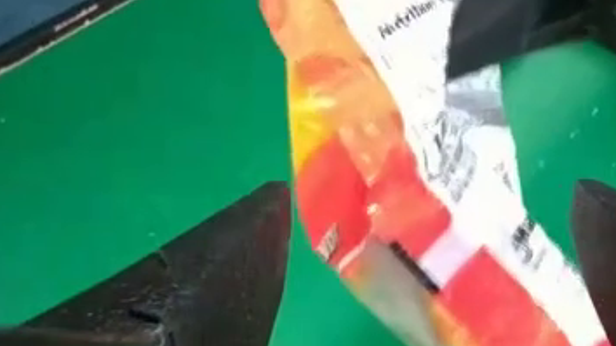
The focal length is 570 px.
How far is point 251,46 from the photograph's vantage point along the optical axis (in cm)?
41.0

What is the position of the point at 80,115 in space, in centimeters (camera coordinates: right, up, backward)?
(-13.8, 3.7, -37.1)

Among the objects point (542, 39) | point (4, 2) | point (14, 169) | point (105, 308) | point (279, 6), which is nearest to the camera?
point (105, 308)

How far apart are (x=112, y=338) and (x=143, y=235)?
0.912 feet

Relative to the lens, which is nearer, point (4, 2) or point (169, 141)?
point (169, 141)

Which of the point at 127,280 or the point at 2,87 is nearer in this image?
the point at 127,280

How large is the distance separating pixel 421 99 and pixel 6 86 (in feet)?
1.14

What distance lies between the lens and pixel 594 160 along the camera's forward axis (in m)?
0.37

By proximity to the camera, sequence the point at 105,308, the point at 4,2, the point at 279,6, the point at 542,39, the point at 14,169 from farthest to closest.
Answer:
the point at 4,2 > the point at 14,169 > the point at 542,39 > the point at 279,6 > the point at 105,308

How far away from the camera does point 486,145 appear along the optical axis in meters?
0.12

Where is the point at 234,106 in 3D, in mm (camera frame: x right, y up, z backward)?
(-47, 44, -379)

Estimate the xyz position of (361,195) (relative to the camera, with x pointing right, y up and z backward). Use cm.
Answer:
(1.0, -0.4, -10.3)

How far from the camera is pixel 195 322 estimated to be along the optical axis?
0.232 feet

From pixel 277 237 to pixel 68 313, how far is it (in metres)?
0.04

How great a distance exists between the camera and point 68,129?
36.5 centimetres

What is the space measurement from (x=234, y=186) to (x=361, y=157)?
0.25 meters

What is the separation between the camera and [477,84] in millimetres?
123

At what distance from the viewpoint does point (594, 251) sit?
9.2cm

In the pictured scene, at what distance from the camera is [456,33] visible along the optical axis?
11.5 cm

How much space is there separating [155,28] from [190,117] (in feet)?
0.28

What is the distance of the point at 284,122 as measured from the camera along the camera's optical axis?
375 mm

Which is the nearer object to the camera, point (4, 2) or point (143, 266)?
point (143, 266)
